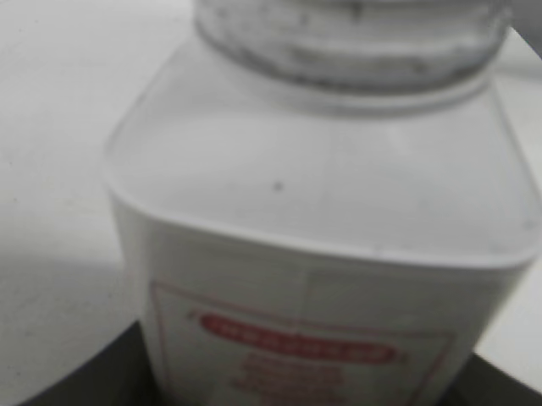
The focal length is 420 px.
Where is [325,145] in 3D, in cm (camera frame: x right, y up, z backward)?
(2.8, 2.3, -21.4)

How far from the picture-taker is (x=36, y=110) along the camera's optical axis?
216 mm

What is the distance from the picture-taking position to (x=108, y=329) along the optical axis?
0.431 ft

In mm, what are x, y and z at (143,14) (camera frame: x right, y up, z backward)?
(-100, 137, -328)

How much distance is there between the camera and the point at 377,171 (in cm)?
20.3

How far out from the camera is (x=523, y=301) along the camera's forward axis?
15.7 centimetres

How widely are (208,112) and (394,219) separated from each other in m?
0.110

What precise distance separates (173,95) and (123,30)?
10.6cm

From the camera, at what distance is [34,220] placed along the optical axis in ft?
0.529

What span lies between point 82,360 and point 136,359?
0.220 ft

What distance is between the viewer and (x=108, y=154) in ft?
0.646

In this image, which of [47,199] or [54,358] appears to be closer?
[54,358]

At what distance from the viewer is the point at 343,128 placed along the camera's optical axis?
0.229 m

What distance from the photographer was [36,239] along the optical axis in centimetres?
15.5

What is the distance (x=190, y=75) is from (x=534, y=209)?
0.198 metres

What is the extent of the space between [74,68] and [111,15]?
0.293ft

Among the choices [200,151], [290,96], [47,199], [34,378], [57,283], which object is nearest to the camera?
[34,378]

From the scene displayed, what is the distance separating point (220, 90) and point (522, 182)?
0.169 metres

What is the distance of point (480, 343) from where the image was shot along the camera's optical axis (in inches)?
5.58

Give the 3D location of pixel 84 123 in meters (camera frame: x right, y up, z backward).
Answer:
(-0.095, 0.034, -0.213)

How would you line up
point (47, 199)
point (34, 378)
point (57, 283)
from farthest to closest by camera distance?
point (47, 199), point (57, 283), point (34, 378)

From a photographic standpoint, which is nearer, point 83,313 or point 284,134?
point 83,313

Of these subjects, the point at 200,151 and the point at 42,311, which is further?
the point at 200,151
